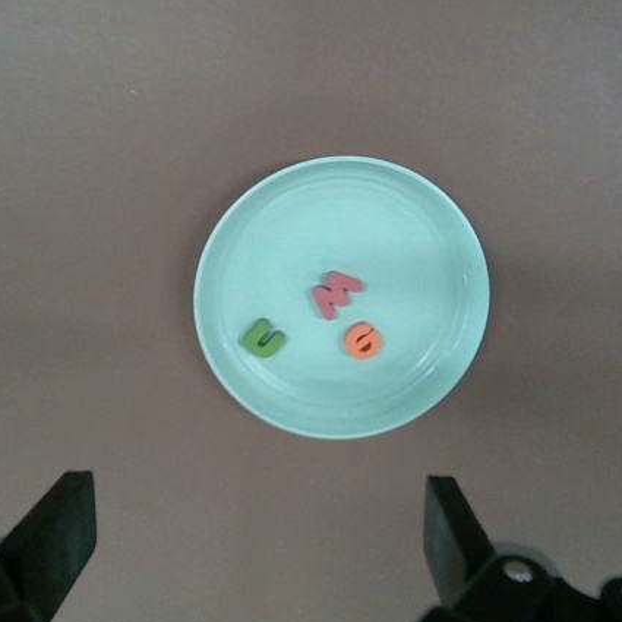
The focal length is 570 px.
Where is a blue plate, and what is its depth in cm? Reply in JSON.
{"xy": [368, 220], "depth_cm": 38.5}
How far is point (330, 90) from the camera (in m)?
0.367
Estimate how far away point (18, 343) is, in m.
0.411
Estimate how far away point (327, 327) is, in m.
0.406
